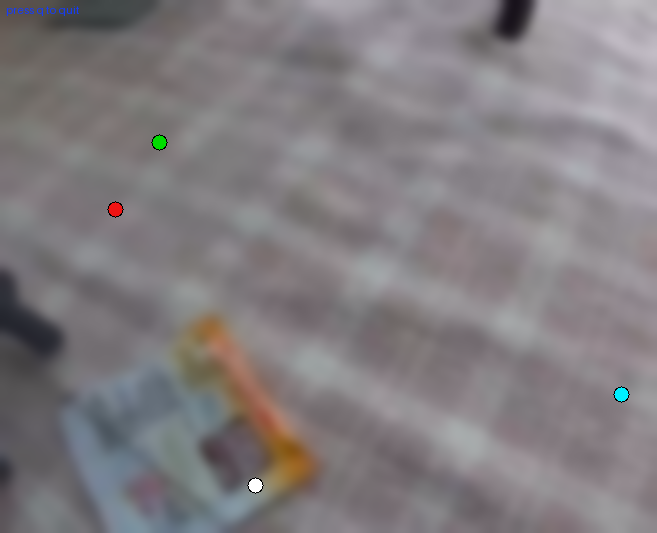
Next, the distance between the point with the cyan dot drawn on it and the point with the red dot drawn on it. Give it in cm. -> 18.8 cm
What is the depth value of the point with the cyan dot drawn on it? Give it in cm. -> 16.0 cm
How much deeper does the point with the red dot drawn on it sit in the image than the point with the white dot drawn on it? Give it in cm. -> 7.0 cm
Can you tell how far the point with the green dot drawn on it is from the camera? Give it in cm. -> 24.0 cm
